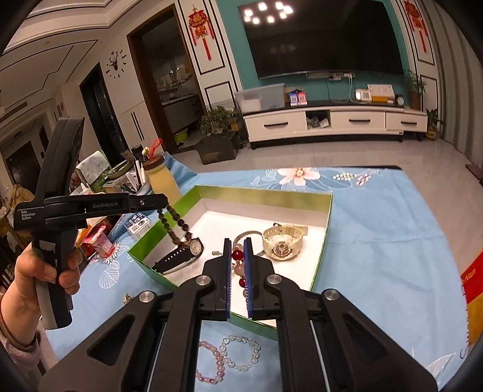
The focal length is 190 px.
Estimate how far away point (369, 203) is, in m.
0.308
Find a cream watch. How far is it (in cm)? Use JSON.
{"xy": [282, 241], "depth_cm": 25.0}
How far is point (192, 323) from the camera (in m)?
0.051
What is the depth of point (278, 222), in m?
0.334
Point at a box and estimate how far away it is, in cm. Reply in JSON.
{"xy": [270, 96], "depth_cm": 154.1}
